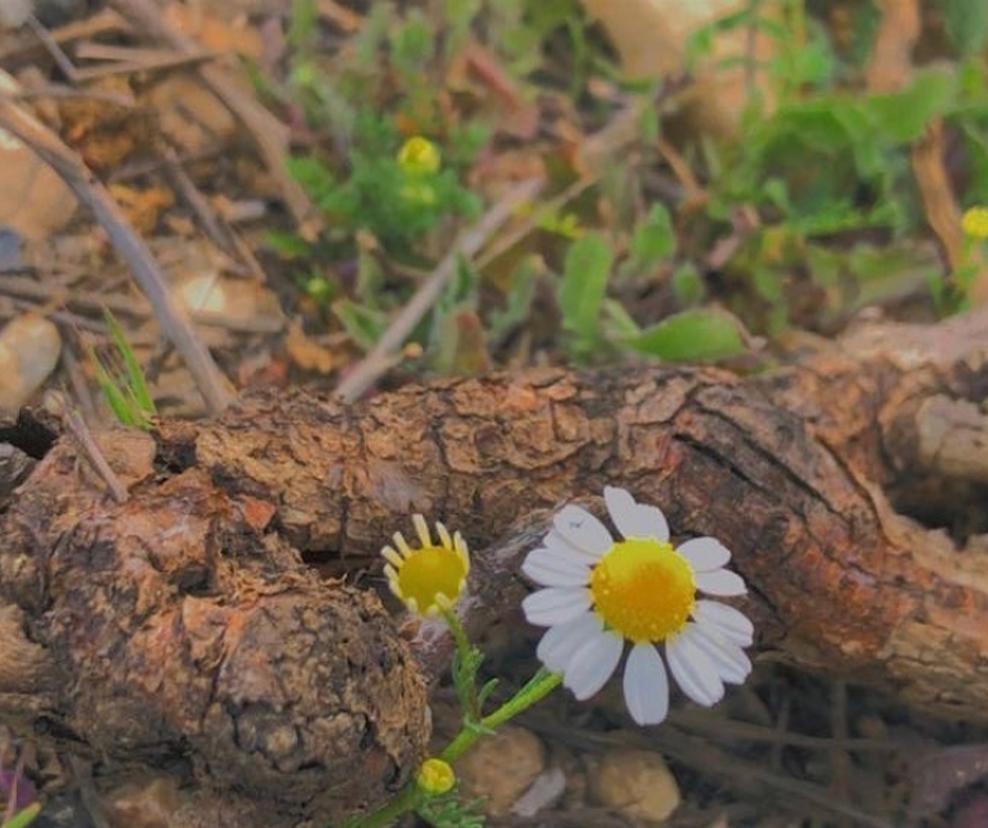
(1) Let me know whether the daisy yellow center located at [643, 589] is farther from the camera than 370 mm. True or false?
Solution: false
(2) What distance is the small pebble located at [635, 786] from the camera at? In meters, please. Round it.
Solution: ~0.25 m
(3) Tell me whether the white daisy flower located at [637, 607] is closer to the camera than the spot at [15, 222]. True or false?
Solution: true
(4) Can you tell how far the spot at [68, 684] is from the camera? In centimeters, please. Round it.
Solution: ~20 cm
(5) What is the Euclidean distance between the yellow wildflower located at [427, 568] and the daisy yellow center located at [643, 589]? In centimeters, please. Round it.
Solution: ~2 cm
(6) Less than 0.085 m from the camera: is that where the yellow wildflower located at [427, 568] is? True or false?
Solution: false
